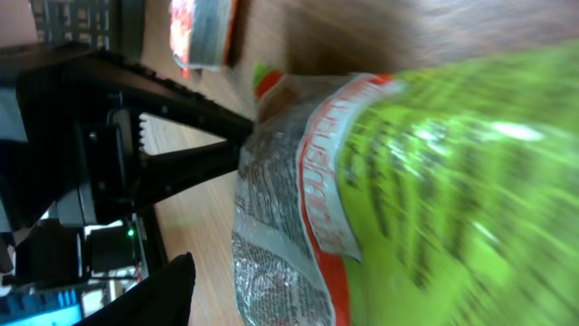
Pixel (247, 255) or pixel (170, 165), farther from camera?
Pixel (170, 165)
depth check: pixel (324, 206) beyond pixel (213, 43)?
No
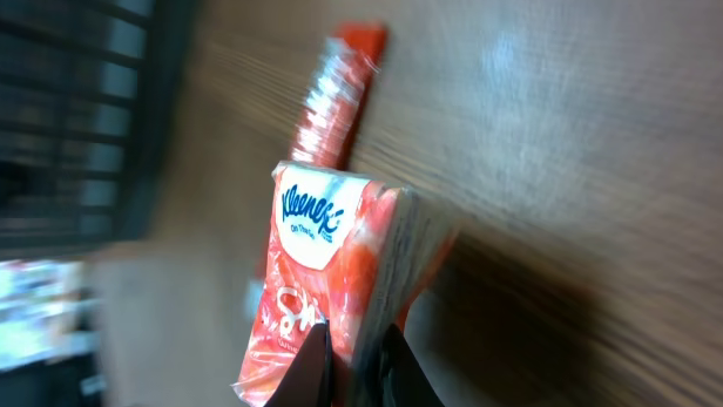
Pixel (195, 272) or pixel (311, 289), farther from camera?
Pixel (195, 272)
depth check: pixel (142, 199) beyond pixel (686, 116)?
Yes
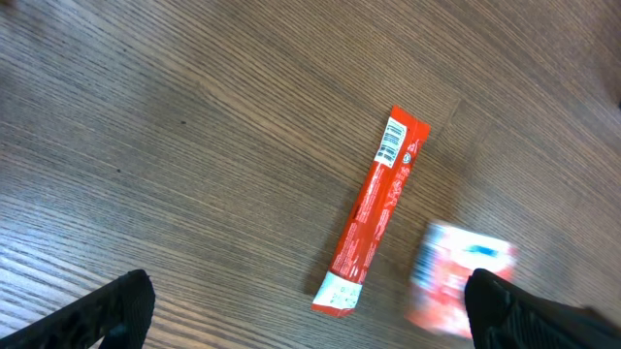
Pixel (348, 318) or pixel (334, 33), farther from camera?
Pixel (348, 318)
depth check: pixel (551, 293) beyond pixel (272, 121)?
Yes
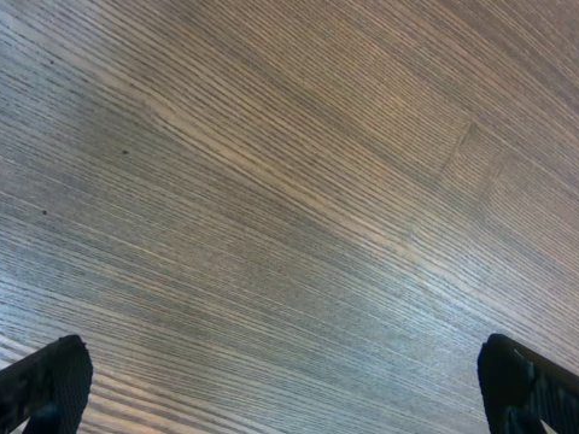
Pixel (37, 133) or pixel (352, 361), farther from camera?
Pixel (352, 361)
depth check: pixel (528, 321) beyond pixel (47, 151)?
Yes
